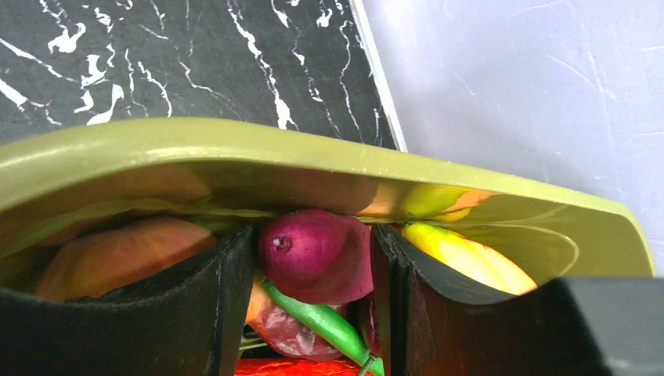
the yellow toy banana at (462, 254) L/R ... right
L/R offset to the purple toy sweet potato at (316, 235) ... 0.2 cm right
fingertips → the long green toy pepper at (312, 318) ... 7.0 cm
